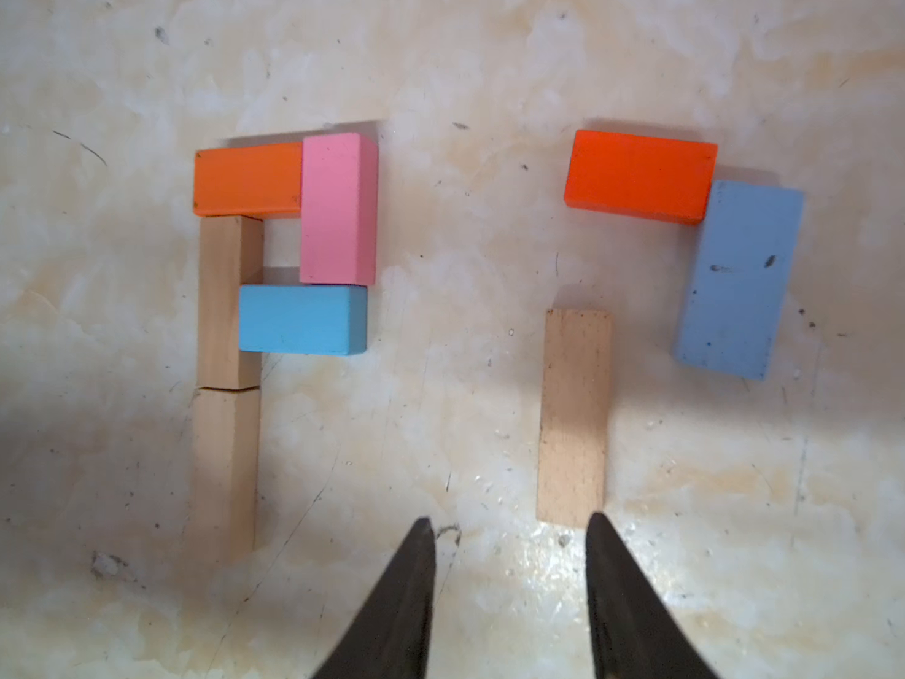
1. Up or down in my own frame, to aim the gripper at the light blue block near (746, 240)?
up
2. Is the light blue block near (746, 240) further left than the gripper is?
no
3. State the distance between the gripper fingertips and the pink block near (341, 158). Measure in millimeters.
155 millimeters
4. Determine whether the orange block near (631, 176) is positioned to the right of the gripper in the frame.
yes
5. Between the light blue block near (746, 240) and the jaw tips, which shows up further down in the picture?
the jaw tips
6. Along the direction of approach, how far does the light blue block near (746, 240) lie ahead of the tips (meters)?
0.073 meters
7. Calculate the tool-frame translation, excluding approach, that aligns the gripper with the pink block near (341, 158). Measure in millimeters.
left by 70 millimeters, then up by 64 millimeters
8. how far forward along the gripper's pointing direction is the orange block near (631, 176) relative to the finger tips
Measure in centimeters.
9.3 centimeters
